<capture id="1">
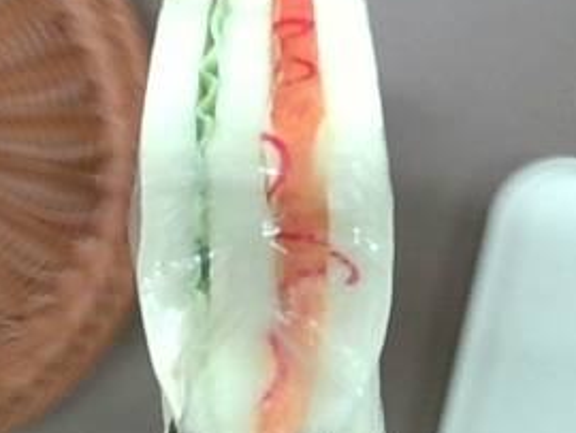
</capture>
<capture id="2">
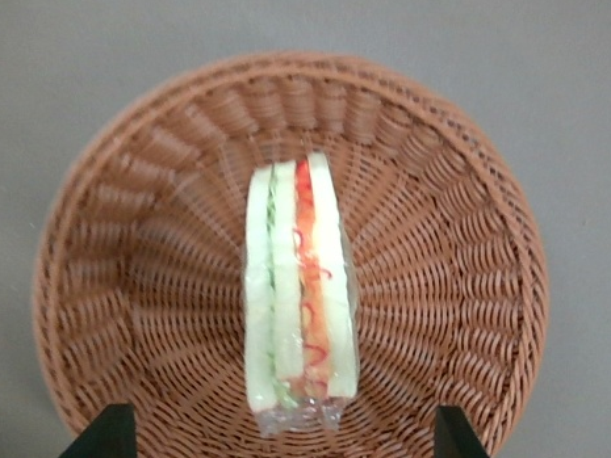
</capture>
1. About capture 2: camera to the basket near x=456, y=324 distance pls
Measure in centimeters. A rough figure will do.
The basket near x=456, y=324 lies at roughly 33 centimeters from the camera.
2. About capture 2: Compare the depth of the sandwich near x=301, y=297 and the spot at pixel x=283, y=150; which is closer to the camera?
Looking at the sandwich near x=301, y=297 and the spot at pixel x=283, y=150, what sits nearer the lens is the sandwich near x=301, y=297.
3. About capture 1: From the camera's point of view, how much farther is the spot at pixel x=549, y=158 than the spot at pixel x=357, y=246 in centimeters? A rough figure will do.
From the viewpoint, the spot at pixel x=549, y=158 is farther than the spot at pixel x=357, y=246 by approximately 24 centimeters.
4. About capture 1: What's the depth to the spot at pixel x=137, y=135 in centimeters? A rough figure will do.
The range from the camera to the spot at pixel x=137, y=135 is 34 centimeters.
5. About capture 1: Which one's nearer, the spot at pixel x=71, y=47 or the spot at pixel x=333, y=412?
Comparing the spot at pixel x=71, y=47 with the spot at pixel x=333, y=412, the nearer to the camera is the spot at pixel x=333, y=412.
